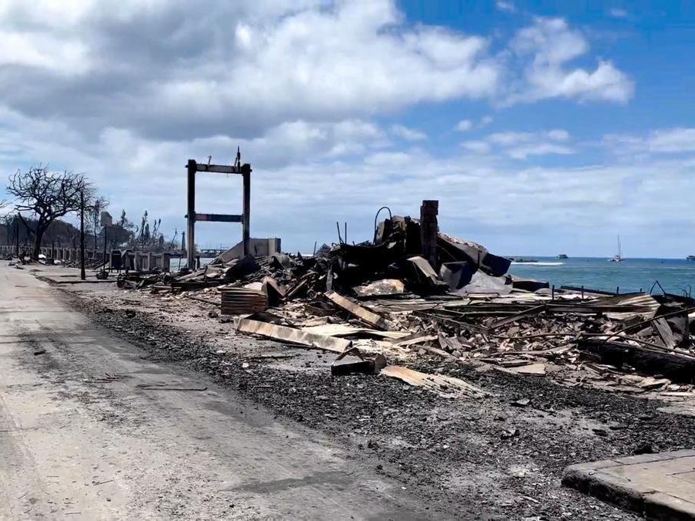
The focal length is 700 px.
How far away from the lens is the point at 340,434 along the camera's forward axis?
6544mm

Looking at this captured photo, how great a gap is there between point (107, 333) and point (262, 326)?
323 centimetres

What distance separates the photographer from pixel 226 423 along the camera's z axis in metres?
6.88

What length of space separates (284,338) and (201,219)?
18649 millimetres

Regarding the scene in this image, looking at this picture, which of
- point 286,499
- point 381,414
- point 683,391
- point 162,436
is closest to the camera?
point 286,499

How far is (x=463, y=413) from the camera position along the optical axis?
7.54 metres

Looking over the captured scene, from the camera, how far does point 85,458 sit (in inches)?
216

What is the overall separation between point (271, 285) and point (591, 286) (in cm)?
4998

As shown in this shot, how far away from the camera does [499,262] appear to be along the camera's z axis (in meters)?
23.4

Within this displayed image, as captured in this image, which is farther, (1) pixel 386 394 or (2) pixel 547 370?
(2) pixel 547 370

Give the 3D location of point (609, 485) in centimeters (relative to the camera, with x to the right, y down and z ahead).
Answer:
(182, 157, 489)

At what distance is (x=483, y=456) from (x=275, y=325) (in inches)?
352

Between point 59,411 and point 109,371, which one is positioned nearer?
point 59,411

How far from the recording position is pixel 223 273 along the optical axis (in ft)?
92.6

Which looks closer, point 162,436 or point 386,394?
point 162,436

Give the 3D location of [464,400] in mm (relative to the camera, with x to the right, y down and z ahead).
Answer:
(1355, 1633, 8132)

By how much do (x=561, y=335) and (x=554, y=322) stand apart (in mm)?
1385

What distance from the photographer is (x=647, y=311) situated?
1420cm

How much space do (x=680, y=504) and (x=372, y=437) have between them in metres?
2.75

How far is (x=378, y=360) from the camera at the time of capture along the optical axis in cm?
997

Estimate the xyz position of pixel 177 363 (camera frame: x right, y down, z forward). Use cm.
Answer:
(-264, 160, 1075)

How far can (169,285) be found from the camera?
27.9 m

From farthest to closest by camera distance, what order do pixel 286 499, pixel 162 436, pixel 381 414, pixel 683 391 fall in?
pixel 683 391 > pixel 381 414 > pixel 162 436 > pixel 286 499
